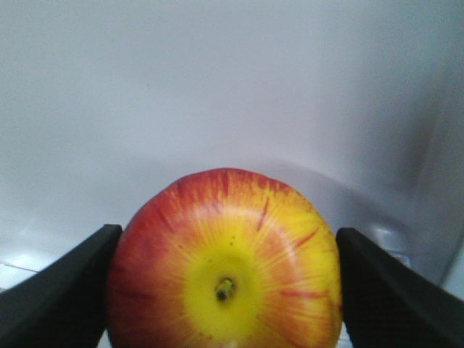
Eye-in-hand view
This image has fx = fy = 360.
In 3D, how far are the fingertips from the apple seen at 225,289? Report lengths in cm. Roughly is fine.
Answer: Approx. 3 centimetres
